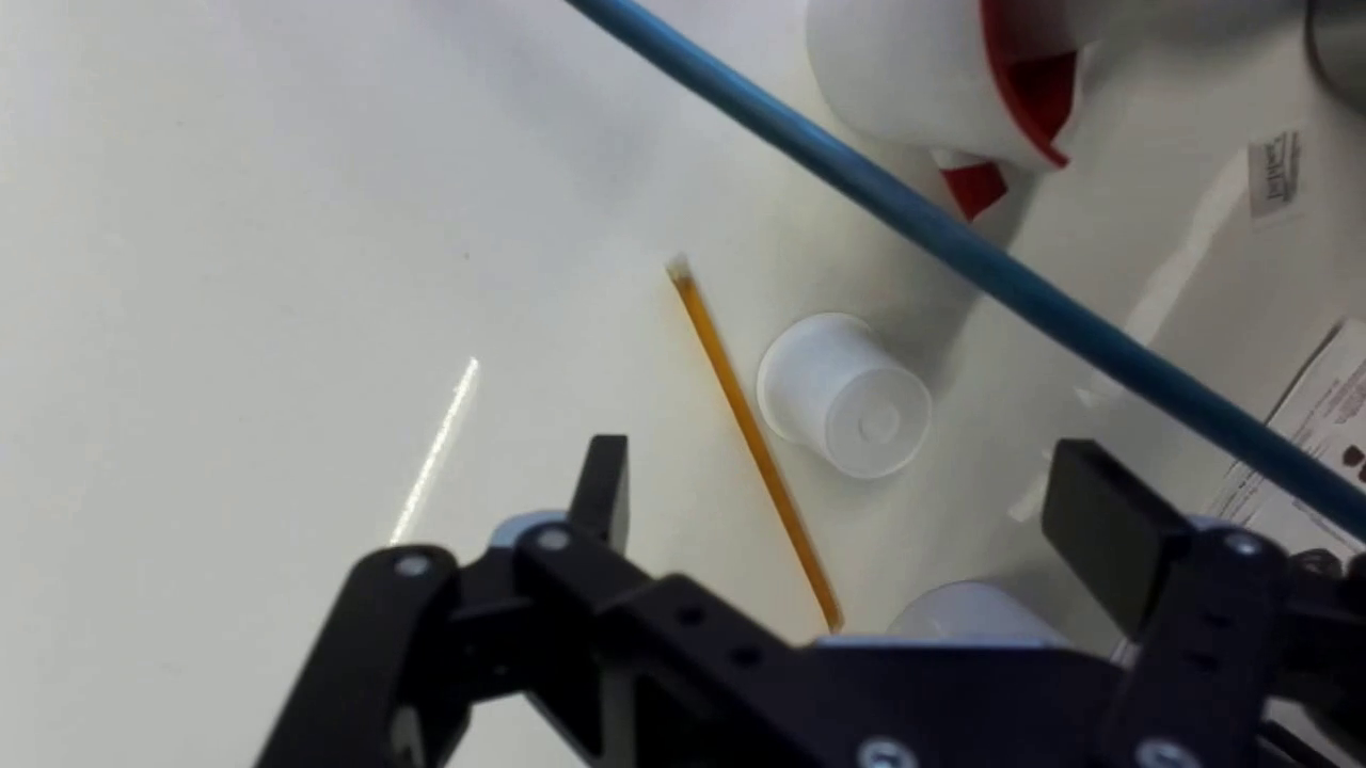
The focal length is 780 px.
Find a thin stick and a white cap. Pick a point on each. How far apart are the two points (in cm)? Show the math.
Thin stick: at (680, 273), depth ≈ 26.1 cm
White cap: at (841, 396), depth ≈ 23.8 cm
Difference in the image plane ≈ 6.4 cm
Depth difference = 26.1 - 23.8 = 2.3 cm
Distance = √(difference in the image plane² + depth difference²) = √(6.4² + 2.3²) = 6.8 cm
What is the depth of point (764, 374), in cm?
28.0
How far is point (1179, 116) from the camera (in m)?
0.29
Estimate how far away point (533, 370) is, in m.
0.26
